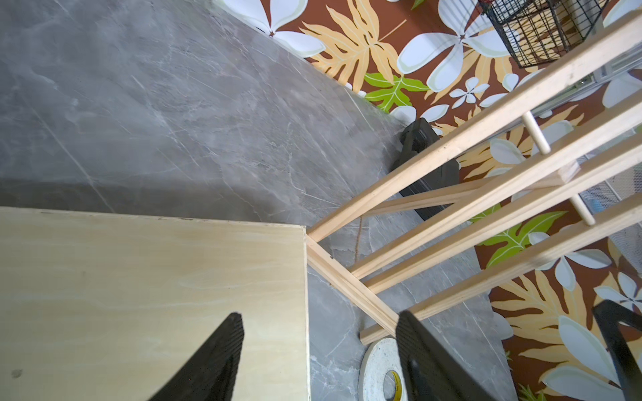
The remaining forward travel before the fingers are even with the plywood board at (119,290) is 4.1 cm.
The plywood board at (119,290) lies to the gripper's left.
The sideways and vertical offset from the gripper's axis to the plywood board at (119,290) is 12.9 cm to the left and 2.6 cm down.
